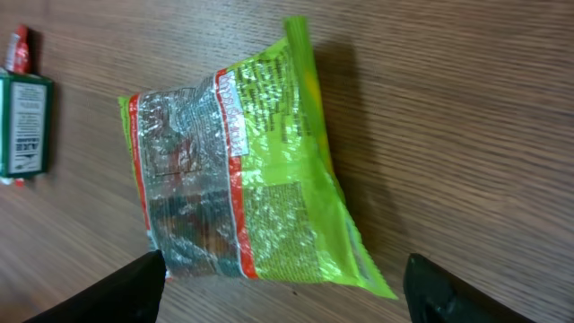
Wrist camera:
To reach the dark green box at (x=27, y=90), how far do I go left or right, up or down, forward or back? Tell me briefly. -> Estimate: 8.7 in to the left, 0.9 in up and 6.9 in forward.
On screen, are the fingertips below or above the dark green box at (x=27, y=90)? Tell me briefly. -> The fingertips appear below the dark green box at (x=27, y=90) in the image.
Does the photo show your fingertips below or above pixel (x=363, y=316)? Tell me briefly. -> The fingertips appear above pixel (x=363, y=316) in the photo.
